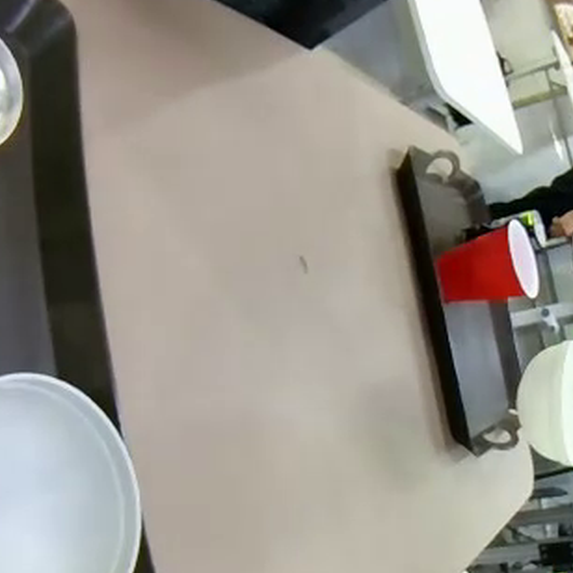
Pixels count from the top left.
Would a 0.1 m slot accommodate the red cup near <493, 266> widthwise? Yes
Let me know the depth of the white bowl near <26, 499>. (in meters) Approx. 0.296 m
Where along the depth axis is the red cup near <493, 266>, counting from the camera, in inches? Approx. 31.6 in
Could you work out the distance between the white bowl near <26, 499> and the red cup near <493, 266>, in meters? Approx. 0.625 m
